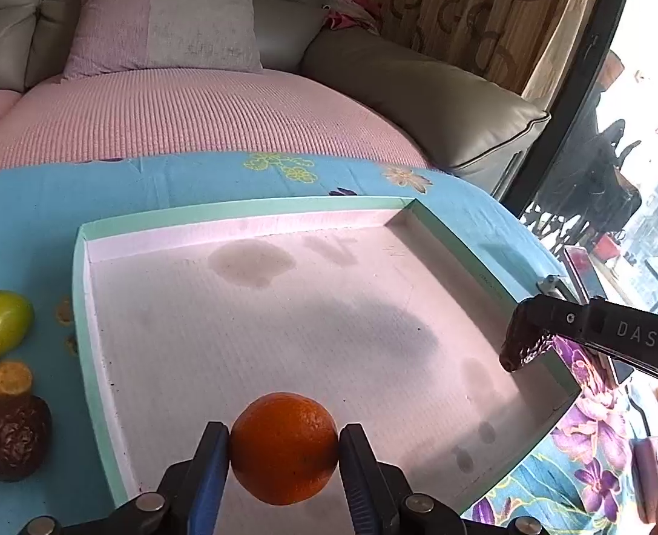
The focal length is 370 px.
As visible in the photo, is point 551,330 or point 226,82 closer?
point 551,330

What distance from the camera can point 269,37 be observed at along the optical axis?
0.82 m

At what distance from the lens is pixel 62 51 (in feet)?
1.91

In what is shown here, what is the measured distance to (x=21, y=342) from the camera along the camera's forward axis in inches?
5.85

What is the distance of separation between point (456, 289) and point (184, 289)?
218 millimetres

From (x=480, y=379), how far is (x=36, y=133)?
1.736ft

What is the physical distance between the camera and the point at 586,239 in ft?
4.22

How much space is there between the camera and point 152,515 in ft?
0.19

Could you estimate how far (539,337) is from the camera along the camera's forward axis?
202mm

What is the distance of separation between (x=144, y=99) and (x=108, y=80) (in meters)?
0.16

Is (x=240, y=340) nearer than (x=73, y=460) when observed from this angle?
No

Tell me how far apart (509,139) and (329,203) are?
0.51 meters

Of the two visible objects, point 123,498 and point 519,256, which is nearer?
point 123,498

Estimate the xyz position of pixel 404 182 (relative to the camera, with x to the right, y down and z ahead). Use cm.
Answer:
(9.4, -10.7, 44.9)

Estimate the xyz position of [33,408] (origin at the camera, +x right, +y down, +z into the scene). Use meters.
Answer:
(-0.125, 0.055, 0.112)

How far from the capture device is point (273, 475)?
9.5cm

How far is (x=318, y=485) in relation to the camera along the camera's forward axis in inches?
3.97
